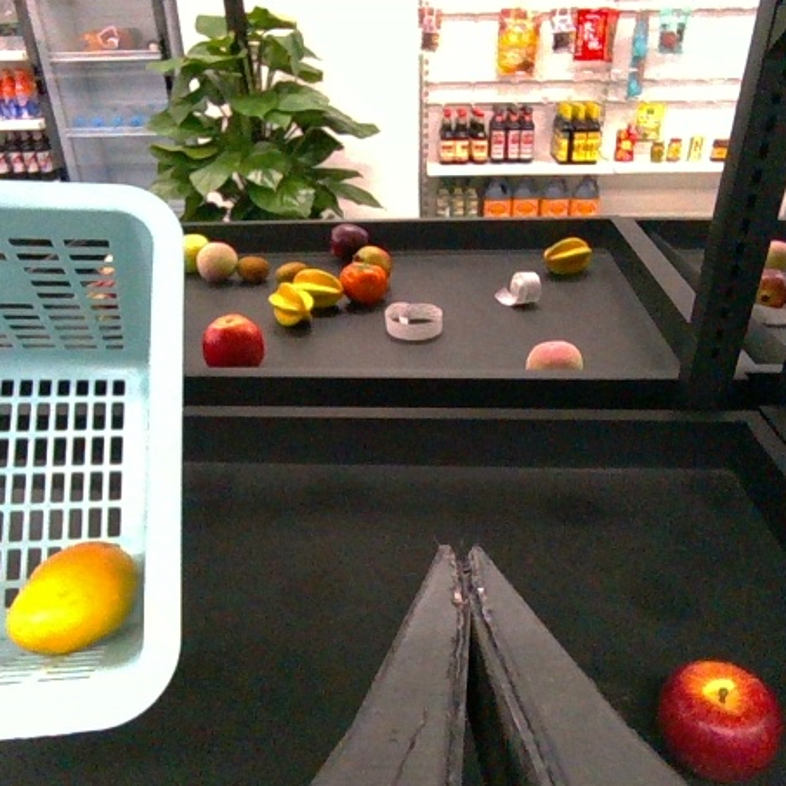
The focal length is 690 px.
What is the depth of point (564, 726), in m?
0.065
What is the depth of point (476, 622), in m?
0.085
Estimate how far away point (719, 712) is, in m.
0.483
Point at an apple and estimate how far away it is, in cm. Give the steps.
Position in the image: (717, 719)
Edge pixels: (658, 720), (781, 720)
Size in the image = 781 - 658 = 123 px
Real size ≈ 8.3 cm
Distance from the camera = focal length × real size / size in the image = 690 × 8.3 / 123 = 46.6 cm
